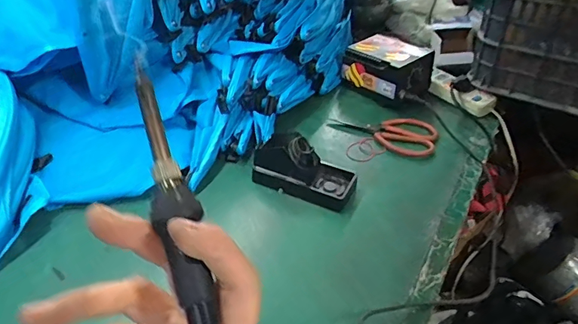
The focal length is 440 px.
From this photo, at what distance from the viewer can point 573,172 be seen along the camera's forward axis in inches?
34.46

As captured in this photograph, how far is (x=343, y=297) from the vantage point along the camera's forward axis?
0.522m

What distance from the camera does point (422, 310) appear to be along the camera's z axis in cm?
51.7

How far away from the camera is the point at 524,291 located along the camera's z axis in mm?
826

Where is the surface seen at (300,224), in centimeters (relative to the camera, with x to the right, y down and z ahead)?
(1.6, 8.9, 61.7)

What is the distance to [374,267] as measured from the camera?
0.568 m

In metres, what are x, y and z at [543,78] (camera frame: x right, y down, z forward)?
(0.381, -0.125, 0.661)

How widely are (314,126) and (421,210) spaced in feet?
0.844

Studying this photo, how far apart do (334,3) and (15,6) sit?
537 mm

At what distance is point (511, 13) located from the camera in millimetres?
613

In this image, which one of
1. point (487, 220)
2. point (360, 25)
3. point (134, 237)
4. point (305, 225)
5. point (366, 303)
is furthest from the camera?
point (360, 25)

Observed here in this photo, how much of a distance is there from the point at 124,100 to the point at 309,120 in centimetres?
32.6

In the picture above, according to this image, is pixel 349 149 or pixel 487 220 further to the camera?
pixel 487 220

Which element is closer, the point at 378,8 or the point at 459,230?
the point at 459,230

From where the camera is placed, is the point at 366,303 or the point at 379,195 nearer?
the point at 366,303

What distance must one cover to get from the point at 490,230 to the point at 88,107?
798 millimetres

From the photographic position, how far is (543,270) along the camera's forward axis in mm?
884

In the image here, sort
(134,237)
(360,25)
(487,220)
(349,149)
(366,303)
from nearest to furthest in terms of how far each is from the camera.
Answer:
(134,237) < (366,303) < (349,149) < (487,220) < (360,25)

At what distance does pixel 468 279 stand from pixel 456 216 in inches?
15.77

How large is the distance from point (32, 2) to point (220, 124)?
1.041ft

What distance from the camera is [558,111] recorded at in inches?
27.19

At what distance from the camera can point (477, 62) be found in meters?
0.734

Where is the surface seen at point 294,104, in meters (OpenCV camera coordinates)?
(0.010, -0.104, 0.791)
